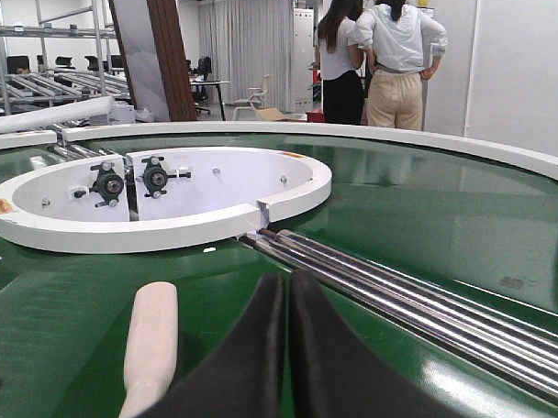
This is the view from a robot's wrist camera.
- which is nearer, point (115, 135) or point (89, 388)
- point (89, 388)
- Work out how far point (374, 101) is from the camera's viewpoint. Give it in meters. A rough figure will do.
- ~2.85 m
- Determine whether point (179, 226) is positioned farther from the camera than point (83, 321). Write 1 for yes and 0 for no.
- 1
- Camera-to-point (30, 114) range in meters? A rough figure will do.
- ~1.77 m
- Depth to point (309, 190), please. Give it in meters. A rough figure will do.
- ~0.78 m
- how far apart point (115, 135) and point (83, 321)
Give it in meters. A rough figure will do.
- ~1.19 m
